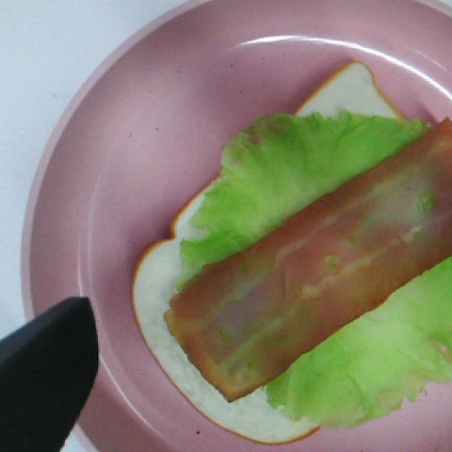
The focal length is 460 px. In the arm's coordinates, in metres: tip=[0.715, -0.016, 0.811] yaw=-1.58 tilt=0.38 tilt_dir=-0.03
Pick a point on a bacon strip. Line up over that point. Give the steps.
Bacon strip: at (264, 305)
Where the gripper would land: (274, 304)
Gap right in the picture: about -0.004 m
Gap up in the picture: about -0.001 m
Picture right, in the arm's axes = (cos(yaw), sin(yaw)) = (cos(-1.58), sin(-1.58)) = (-0.009, -1.000)
Picture up, in the arm's axes = (-sin(yaw), cos(yaw)) = (1.000, -0.009)
Move = gap right * picture right + gap up * picture up = -0.004 * (-0.009, -1.000) + (-0.001) * (1.000, -0.009) = (-0.001, 0.004) m
Goal = tip + move = (0.715, -0.016) + (-0.001, 0.004) = (0.714, -0.012) m
Distance to move = sqrt((-0.001)^2 + 0.004^2) = 0.004 m
Lined up before the move (within 0.02 m)? 0.004 < 0.02, so yes
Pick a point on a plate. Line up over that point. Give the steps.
Plate: at (134, 148)
Where the gripper would land: (274, 304)
Gap right in the picture: about -0.058 m
Gap up in the picture: about 0.054 m
Picture right, in the arm's axes = (cos(yaw), sin(yaw)) = (cos(-1.58), sin(-1.58)) = (-0.009, -1.000)
Picture up, in the arm's axes = (-sin(yaw), cos(yaw)) = (1.000, -0.009)
Move = gap right * picture right + gap up * picture up = -0.058 * (-0.009, -1.000) + 0.054 * (1.000, -0.009) = (0.055, 0.058) m
Goal = tip + move = (0.715, -0.016) + (0.055, 0.058) = (0.770, 0.042) m
Distance to move = sqrt(0.055^2 + 0.058^2) = 0.080 m
Lined up before the move (within 0.02 m)? 0.080 >= 0.02, so no
